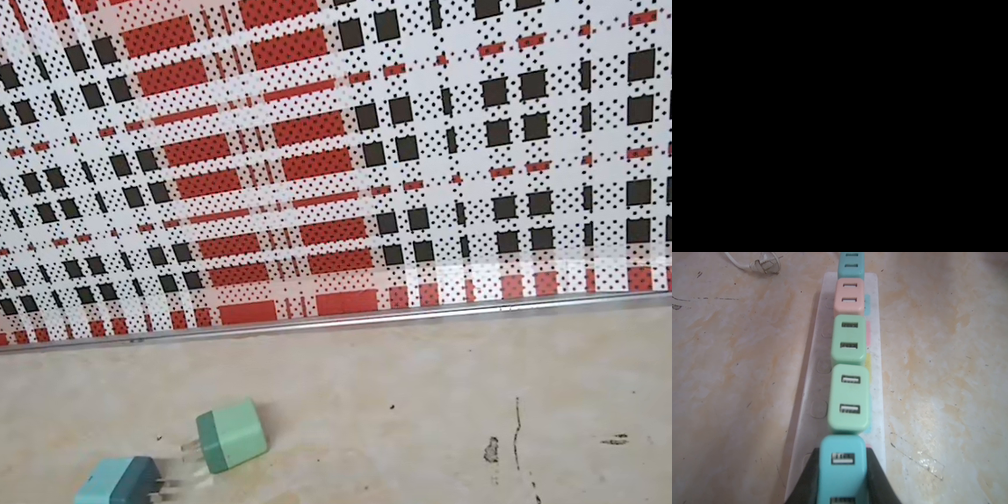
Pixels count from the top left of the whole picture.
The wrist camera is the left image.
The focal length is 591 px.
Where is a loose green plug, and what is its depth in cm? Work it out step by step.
Position in the image: (232, 437)
Edge pixels: (199, 447), (260, 422)
Apparent size = √((260 - 199)² + (447 - 422)²) = 66 px
Physical size ≈ 4.6 cm
Distance = focal length · physical size / apparent size = 591 · 4.6 / 66 = 41.2 cm
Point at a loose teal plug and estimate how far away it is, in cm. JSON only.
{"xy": [111, 492], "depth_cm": 40.3}
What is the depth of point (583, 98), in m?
0.481
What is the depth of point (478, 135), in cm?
51.6
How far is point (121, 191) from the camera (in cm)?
61.7
